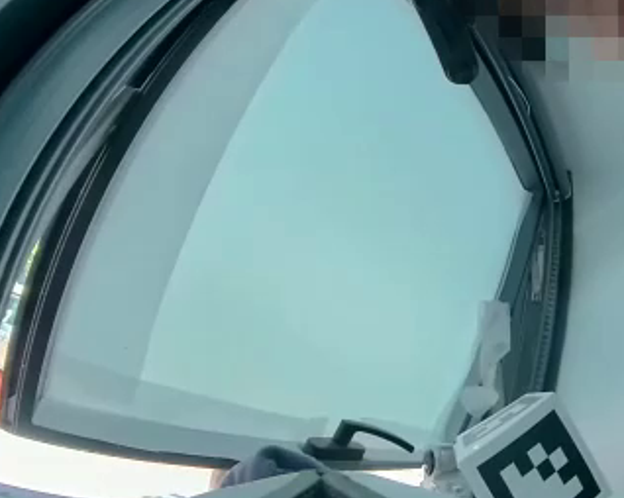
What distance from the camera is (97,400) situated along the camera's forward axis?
0.231 metres

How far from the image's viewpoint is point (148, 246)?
27.2 cm

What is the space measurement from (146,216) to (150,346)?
12.9cm

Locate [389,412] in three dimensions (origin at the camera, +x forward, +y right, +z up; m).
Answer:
(0.465, 0.142, -0.290)

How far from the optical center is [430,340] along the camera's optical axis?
1.707 ft

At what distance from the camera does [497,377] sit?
0.580m

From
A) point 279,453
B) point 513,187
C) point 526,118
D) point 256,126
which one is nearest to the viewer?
point 279,453

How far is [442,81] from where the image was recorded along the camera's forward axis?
521 millimetres

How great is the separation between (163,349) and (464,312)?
22.68 inches

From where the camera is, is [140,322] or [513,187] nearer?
[140,322]

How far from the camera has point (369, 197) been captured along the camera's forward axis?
428 mm

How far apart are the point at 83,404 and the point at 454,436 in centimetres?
73.3

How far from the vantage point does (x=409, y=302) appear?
0.482 metres

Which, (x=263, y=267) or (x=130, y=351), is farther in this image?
(x=263, y=267)

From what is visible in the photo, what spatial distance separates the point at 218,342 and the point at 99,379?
131 mm

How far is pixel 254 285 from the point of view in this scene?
0.334 metres

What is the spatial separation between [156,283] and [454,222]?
512 millimetres

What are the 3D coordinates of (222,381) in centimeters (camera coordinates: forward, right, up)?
(30.9, -10.5, -14.9)

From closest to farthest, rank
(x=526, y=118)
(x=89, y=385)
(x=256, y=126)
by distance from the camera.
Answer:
1. (x=89, y=385)
2. (x=256, y=126)
3. (x=526, y=118)

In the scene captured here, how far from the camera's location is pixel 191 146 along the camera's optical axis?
0.296 m

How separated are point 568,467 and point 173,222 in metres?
0.349

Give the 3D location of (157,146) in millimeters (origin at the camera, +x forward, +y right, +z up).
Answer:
(278, -148, 106)

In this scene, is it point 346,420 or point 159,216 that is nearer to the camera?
point 159,216
